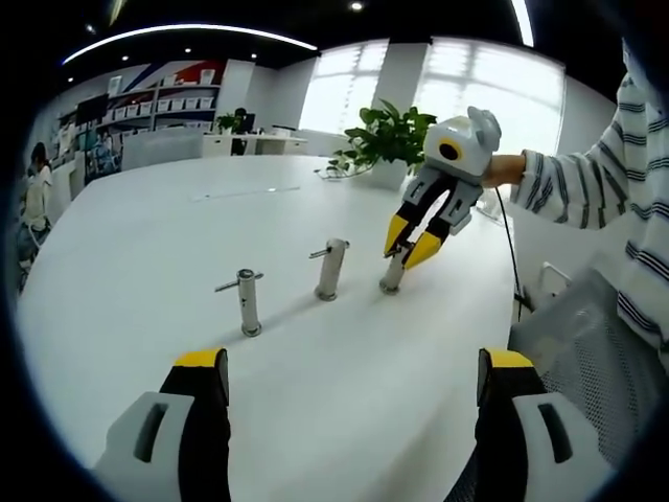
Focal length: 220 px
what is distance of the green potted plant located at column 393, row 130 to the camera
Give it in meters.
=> The camera is 0.70m from the green potted plant located at column 393, row 130.
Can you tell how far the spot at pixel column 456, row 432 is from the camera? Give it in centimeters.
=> Close to 12cm.
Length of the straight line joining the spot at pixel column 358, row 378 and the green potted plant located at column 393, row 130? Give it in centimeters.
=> The distance is about 79cm.
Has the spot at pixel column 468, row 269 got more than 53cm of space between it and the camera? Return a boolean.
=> false
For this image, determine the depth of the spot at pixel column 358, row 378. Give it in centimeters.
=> About 16cm from the camera.
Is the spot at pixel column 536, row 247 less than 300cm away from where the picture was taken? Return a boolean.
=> true
